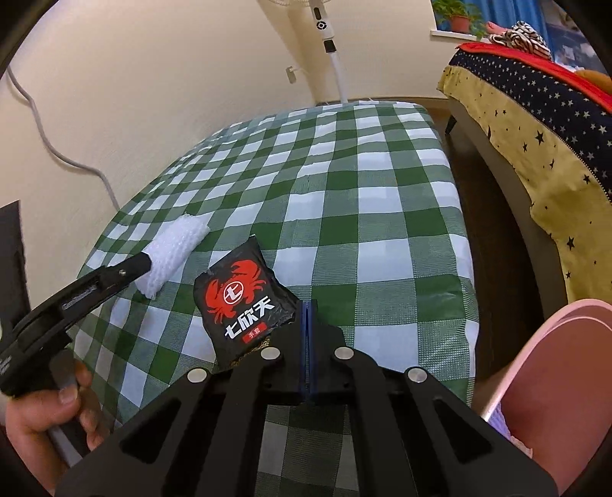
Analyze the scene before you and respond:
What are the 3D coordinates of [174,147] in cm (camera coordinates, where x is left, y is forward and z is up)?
(28.7, 42.3, 22.9)

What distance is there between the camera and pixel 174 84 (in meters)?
0.376

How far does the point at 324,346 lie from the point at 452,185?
6.39 inches

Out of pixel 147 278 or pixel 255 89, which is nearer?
pixel 147 278

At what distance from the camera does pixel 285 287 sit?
0.146m

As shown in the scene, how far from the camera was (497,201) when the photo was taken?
1.890 ft

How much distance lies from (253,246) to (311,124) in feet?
0.801

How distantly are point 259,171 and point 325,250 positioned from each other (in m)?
0.162

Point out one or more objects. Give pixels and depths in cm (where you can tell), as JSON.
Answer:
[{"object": "red crab", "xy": [233, 292], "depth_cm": 14.6}, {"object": "starred cover", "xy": [536, 115]}]

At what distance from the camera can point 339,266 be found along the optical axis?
5.73 inches

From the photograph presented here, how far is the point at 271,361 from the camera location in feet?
0.241

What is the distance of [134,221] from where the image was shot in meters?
0.287

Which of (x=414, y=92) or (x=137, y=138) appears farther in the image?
(x=414, y=92)

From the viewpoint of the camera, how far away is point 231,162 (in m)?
0.322

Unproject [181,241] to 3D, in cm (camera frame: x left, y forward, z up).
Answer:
(11.4, 19.6, 0.9)

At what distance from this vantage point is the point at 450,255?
0.122 m

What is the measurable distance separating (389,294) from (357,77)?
4.520 feet

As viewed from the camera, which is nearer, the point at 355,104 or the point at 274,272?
the point at 274,272
